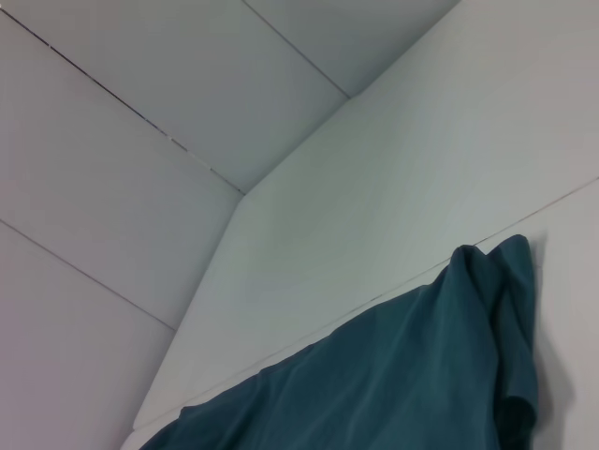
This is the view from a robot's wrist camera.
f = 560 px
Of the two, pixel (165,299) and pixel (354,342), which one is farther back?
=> pixel (165,299)
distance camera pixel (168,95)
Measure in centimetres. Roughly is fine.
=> 117
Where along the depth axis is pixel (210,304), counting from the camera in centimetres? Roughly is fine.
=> 102
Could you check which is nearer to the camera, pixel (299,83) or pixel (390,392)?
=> pixel (390,392)
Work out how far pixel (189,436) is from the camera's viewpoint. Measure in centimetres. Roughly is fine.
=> 62
